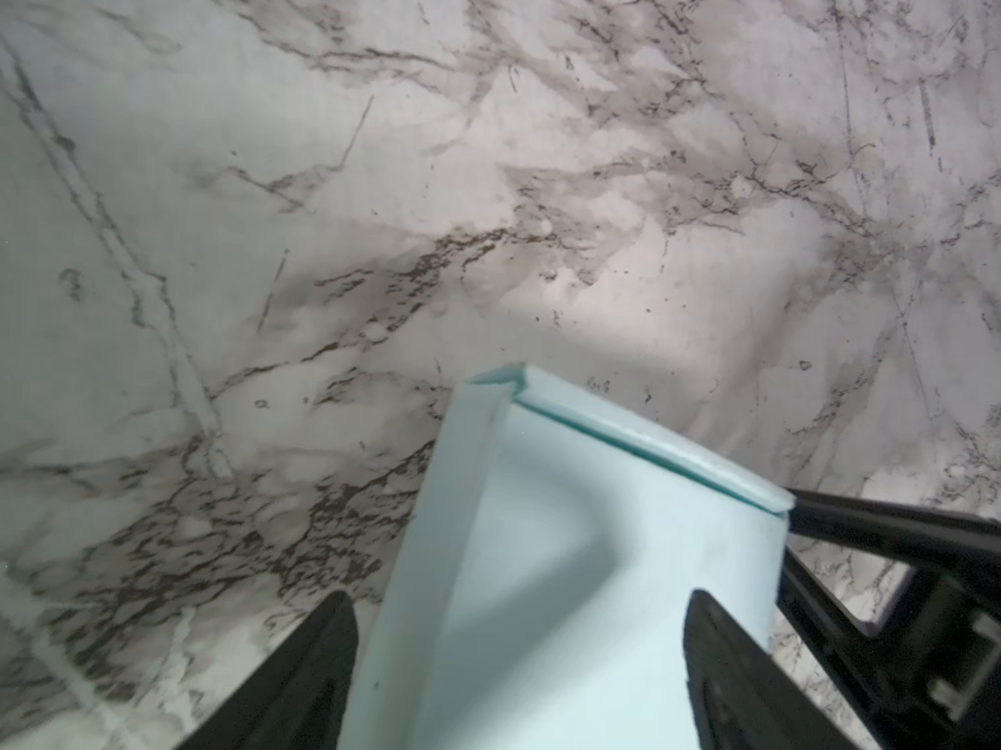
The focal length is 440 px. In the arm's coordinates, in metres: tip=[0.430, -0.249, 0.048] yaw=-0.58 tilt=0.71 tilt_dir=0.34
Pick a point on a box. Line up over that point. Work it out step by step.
Box: pixel (549, 540)
Spot straight below the gripper: (509, 618)
Offset right in the image ~ 0.010 m
Offset up in the image ~ 0.014 m
Image right, in the arm's axes = (cos(yaw), sin(yaw)) = (cos(-0.58), sin(-0.58)) = (0.836, -0.548)
Image up, in the arm's axes = (-sin(yaw), cos(yaw)) = (0.548, 0.836)
Move = offset right * image right + offset up * image up = 0.010 * (0.836, -0.548) + 0.014 * (0.548, 0.836) = (0.016, 0.006) m
Goal = tip + move = (0.430, -0.249) + (0.016, 0.006) = (0.446, -0.243) m
Distance to move = sqrt(0.016**2 + 0.006**2) = 0.017 m
Lined up before moving (within 0.02 m)? 0.017 < 0.02, so yes
